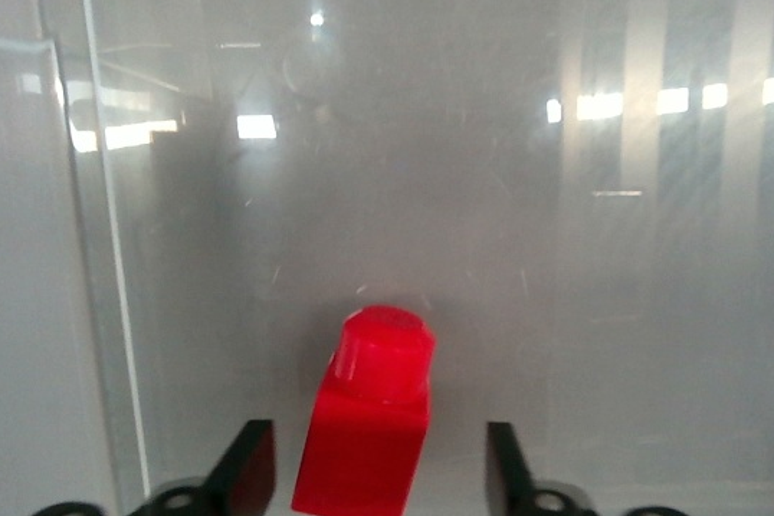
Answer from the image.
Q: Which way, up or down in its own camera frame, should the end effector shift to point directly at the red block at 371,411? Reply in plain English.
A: In the camera picture, the vertical way to aim at the red block at 371,411 is up.
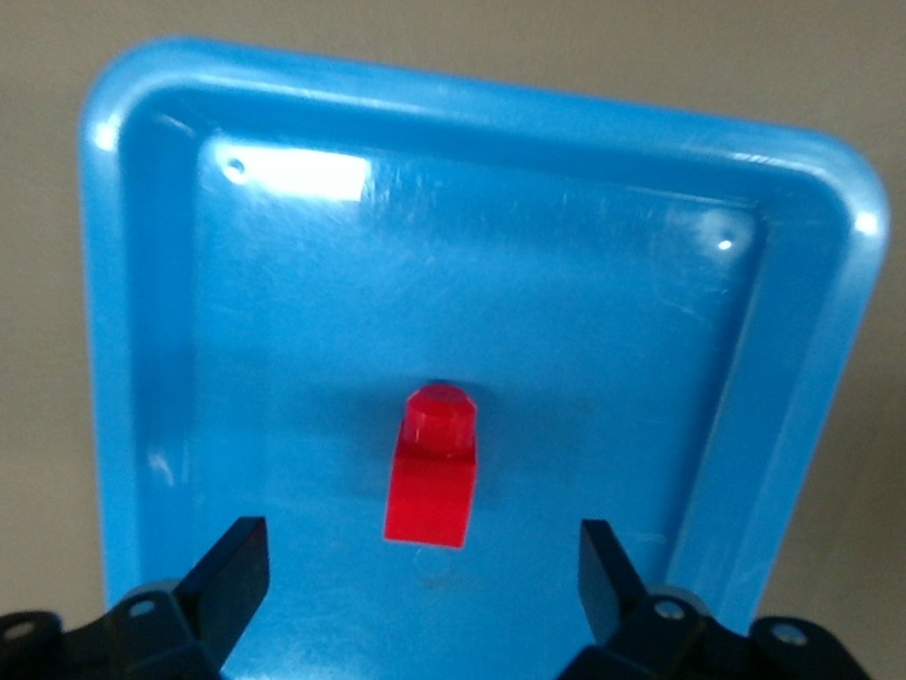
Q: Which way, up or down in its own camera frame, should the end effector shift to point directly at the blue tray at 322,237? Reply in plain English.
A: In the camera picture, the vertical way to aim at the blue tray at 322,237 is up.
